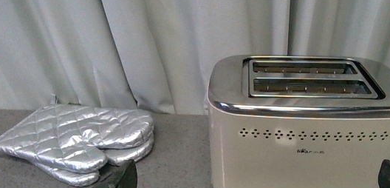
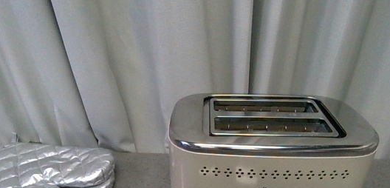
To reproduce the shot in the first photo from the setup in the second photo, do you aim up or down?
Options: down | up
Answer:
down
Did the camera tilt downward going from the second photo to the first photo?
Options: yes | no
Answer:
yes
